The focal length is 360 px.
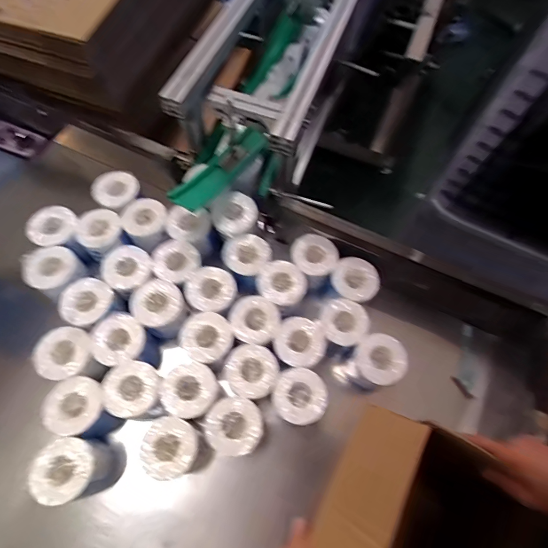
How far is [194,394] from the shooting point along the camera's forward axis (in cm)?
64.9

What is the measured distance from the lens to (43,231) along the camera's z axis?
2.568 ft

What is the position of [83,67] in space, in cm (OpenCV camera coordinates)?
(-41.4, -44.9, 78.4)

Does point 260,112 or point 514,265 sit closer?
point 260,112

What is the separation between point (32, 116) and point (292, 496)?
118.0cm

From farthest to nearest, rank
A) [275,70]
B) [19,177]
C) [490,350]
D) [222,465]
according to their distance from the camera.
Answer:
[19,177] > [275,70] > [490,350] > [222,465]

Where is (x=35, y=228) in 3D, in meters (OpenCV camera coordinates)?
(-0.519, -0.099, 0.782)

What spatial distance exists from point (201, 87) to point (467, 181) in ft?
2.377

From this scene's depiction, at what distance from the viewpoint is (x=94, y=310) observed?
706 mm

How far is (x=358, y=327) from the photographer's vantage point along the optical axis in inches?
28.65

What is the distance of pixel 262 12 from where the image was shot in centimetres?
108.6

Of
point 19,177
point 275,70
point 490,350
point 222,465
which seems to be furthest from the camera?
point 19,177

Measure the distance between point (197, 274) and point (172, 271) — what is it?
0.057 meters

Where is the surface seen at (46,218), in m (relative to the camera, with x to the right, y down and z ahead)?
(-0.499, -0.121, 0.789)

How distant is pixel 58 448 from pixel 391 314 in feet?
2.704

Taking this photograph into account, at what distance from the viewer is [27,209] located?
1.149 meters

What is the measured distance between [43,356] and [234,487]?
0.437 metres

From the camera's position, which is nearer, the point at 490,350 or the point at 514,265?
the point at 490,350

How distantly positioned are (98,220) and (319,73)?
1.930 feet

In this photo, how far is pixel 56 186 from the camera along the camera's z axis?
1139 mm

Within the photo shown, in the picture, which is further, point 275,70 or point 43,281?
point 275,70

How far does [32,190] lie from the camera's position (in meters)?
1.127

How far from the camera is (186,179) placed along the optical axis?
822 mm
